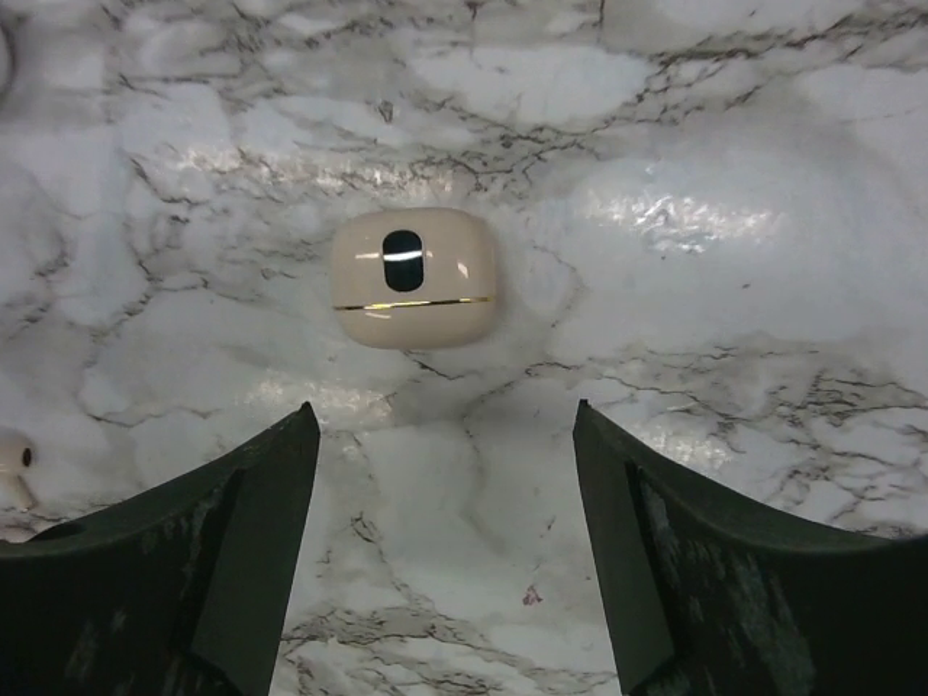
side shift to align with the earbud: 0.17 m to the left.
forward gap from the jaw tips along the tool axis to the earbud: 0.03 m.
